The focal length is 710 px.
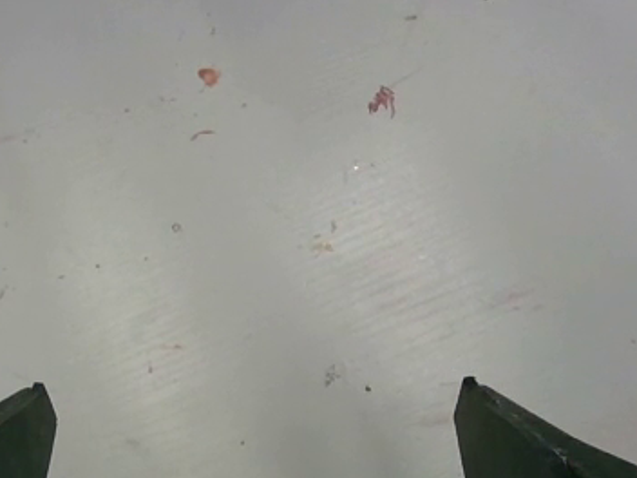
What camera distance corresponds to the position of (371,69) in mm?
366

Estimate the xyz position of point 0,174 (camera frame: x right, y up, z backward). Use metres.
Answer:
(-0.170, 0.034, -0.375)

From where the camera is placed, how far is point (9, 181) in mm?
372

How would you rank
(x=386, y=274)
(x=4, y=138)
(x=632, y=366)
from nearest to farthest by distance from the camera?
(x=632, y=366), (x=386, y=274), (x=4, y=138)

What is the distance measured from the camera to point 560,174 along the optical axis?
0.33m

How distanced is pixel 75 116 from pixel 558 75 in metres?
0.25

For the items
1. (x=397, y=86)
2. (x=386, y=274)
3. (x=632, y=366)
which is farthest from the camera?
(x=397, y=86)

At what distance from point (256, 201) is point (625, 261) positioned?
0.547ft

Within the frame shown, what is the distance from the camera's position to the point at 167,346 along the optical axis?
1.056 feet

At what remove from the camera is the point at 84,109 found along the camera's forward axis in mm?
383

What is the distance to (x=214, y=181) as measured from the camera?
353 mm

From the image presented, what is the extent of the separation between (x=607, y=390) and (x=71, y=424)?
0.23 meters

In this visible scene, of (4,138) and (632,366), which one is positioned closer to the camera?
(632,366)

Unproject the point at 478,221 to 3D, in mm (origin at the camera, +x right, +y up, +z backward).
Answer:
(71, 7, -325)

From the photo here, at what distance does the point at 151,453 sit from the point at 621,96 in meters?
0.27

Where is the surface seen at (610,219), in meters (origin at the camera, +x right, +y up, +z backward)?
(0.126, 0.008, -0.316)

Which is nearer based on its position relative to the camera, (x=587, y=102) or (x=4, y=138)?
(x=587, y=102)

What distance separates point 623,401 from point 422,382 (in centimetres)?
8.0

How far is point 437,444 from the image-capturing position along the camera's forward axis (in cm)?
28.8

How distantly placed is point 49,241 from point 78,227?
0.02 m

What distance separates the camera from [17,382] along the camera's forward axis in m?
0.33

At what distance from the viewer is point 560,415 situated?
286 millimetres
